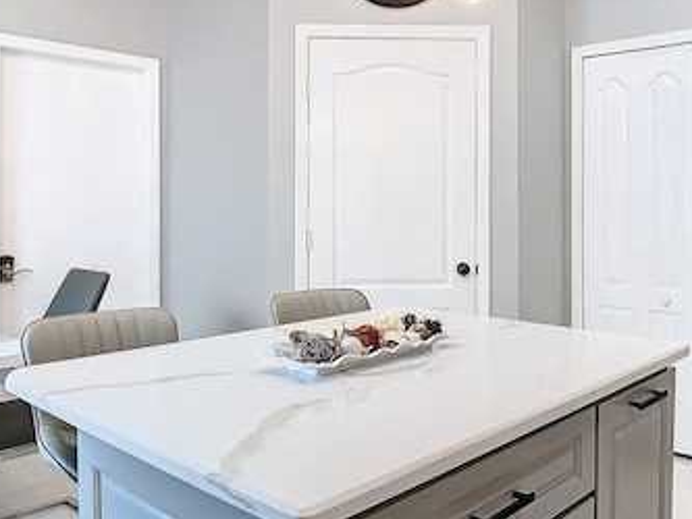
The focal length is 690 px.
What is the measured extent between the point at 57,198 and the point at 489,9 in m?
2.40

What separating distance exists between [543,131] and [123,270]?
240 cm

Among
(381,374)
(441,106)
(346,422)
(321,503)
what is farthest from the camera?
(441,106)

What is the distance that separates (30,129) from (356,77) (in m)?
1.66

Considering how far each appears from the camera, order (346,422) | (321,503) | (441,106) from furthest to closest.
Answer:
(441,106) > (346,422) > (321,503)

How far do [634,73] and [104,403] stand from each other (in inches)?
122

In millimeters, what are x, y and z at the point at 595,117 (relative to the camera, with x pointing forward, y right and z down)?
(3560, 1321, -755)

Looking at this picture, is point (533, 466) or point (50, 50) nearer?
point (533, 466)

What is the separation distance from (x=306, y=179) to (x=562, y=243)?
1428mm

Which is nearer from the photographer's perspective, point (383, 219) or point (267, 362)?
point (267, 362)

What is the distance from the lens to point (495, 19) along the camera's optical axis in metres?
3.28

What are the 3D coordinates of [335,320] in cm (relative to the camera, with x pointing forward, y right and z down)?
(221, -3, 19)

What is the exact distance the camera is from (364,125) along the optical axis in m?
3.33

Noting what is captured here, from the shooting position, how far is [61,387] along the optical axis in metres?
1.40

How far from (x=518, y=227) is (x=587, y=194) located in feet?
1.76

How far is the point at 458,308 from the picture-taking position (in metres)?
3.39

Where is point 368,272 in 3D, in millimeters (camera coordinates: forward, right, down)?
(3371, 116, 61)

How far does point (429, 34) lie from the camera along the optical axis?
129 inches

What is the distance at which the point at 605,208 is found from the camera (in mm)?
3547

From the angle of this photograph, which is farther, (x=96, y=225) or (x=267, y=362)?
(x=96, y=225)

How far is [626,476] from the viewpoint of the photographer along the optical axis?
5.11 ft

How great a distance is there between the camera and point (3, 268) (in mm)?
3398

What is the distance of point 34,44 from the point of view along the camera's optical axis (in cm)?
339
